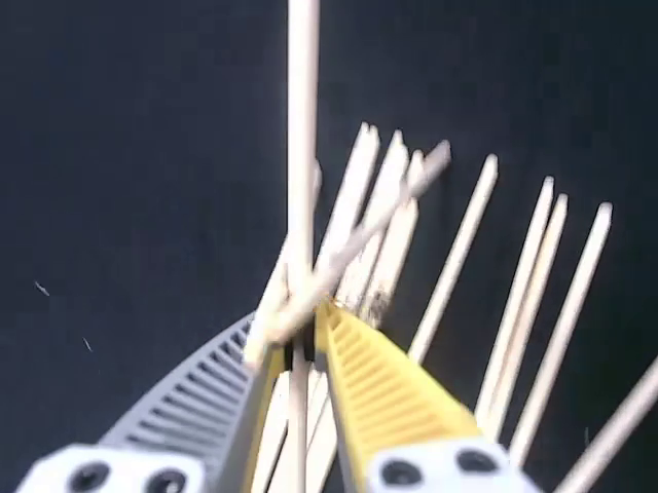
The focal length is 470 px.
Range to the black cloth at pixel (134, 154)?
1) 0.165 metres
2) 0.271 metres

2) 0.271 metres

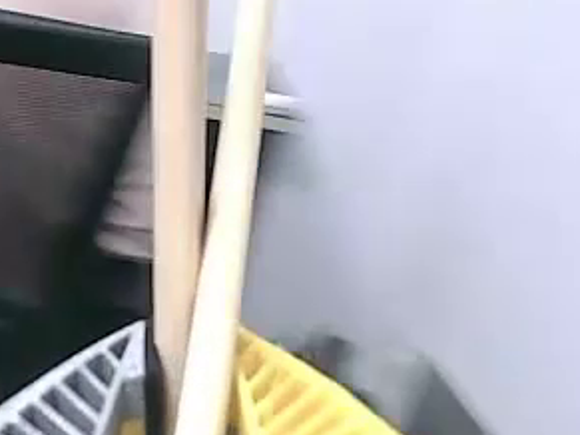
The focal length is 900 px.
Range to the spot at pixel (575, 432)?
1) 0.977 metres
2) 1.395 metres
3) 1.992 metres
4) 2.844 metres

2) 1.395 metres

